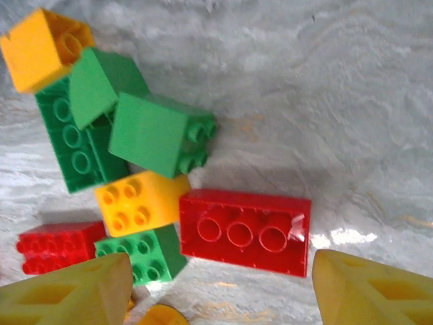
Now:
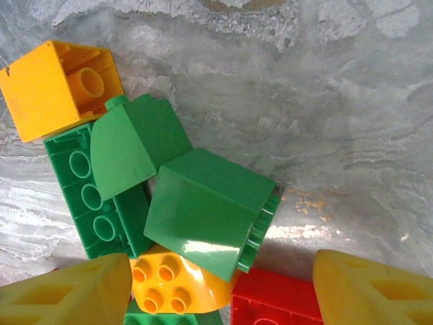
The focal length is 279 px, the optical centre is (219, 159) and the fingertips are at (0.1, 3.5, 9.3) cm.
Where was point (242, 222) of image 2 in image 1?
[179, 126]
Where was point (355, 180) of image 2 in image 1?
[270, 104]
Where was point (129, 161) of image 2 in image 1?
[98, 93]
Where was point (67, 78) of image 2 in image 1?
[52, 36]
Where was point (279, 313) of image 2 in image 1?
[215, 208]
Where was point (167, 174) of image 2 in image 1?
[125, 97]
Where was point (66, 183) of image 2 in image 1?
[52, 127]
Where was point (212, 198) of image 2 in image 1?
[157, 111]
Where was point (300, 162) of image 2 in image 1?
[230, 95]
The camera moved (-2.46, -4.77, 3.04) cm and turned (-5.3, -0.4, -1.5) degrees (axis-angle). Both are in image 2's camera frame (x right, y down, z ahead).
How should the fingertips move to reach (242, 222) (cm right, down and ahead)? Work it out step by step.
Match in image 1: (179, 126)
Lens distortion: small
With the camera's turn undone = (179, 126) rotated by (5.3, 0.4, 1.5) degrees = (182, 98)
Disparity in y = 98 - 222 = -124 px
Pixels from centre = 98 - 159 = -61 px
Depth = (focal length × move down - pixels from centre × move ahead) / disparity = (279 × (-4.77) - (-61) × 3.04) / (-124) = (-1330.83 - (-185.44)) / (-124) = -1145.39 / (-124) = 9.2 cm
Right of the camera = (x - centre x) × depth / focal length = (242 - 219) × 9.2 / 279 = 0.8 cm
Down from the camera = (y - centre y) × depth / focal length = (222 - 159) × 9.2 / 279 = 2.1 cm
Offset = (right, down, depth) - fingertips = (0.8, 2.1, 9.2) - (0.1, 3.5, 9.3) = (0.7, -1.4, -0.1) cm
Between the fingers? maybe
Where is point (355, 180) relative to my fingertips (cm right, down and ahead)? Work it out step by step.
Match in image 1: (270, 104)
Lens distortion: small
With the camera's turn undone = (270, 104) rotated by (5.3, 0.4, 1.5) degrees = (275, 78)
Disparity in y = 78 - 180 = -102 px
Pixels from centre = 78 - 159 = -81 px
Depth = (focal length × move down - pixels from centre × move ahead) / disparity = (279 × (-4.77) - (-81) × 3.04) / (-102) = (-1330.83 - (-246.24)) / (-102) = -1084.59 / (-102) = 10.6 cm
Right of the camera = (x - centre x) × depth / focal length = (355 - 219) × 10.6 / 279 = 5.2 cm
Down from the camera = (y - centre y) × depth / focal length = (180 - 159) × 10.6 / 279 = 0.8 cm
Offset = (right, down, depth) - fingertips = (5.2, 0.8, 10.6) - (0.1, 3.5, 9.3) = (5.1, -2.7, 1.3) cm
Between the fingers? no
